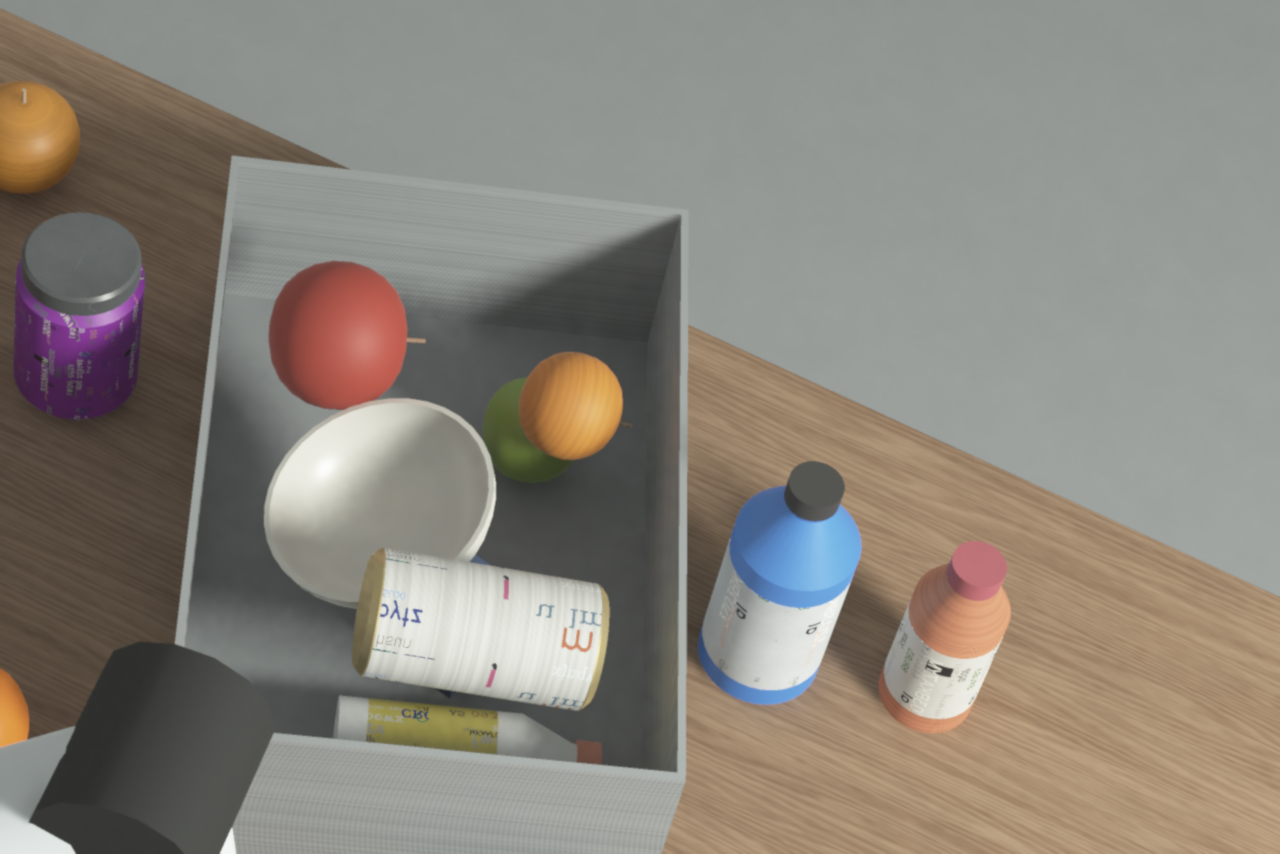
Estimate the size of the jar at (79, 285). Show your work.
Physical span ≈ 12.0 cm
Edge pixels: (76, 418), (82, 212)
Span in the image = √((82 − 76)² + (418 − 212)²) = 206 px
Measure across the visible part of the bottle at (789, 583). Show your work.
Physical span ≈ 6.7 cm
Edge pixels: (723, 561), (842, 601)
Span in the image = √((842 − 723)² + (601 − 561)²) = 126 px
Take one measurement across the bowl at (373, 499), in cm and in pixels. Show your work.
Physical span ≈ 12.6 cm
Edge pixels: (268, 543), (487, 452)
Span in the image = √((487 − 268)² + (543 − 452)²) = 237 px
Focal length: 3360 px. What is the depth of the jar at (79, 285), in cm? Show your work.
Depth = focal length × physical span ÷ span in the image = 3360 × 12.0 ÷ 206 = 195.7 cm
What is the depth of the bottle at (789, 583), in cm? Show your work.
Depth = focal length × physical span ÷ span in the image = 3360 × 6.7 ÷ 126 = 178.7 cm
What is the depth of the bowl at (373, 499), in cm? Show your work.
Depth = focal length × physical span ÷ span in the image = 3360 × 12.6 ÷ 237 = 178.6 cm
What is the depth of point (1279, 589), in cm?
307.6
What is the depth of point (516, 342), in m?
1.990
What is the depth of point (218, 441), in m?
1.911
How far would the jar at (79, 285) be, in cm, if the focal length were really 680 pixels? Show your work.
Depth = focal length × physical span ÷ span in the image = 680 × 12.0 ÷ 206 = 39.6 cm
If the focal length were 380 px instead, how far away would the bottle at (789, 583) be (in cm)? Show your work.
Depth = focal length × physical span ÷ span in the image = 380 × 6.7 ÷ 126 = 20.2 cm
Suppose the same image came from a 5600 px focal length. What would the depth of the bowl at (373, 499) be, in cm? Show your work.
Depth = focal length × physical span ÷ span in the image = 5600 × 12.6 ÷ 237 = 297.7 cm
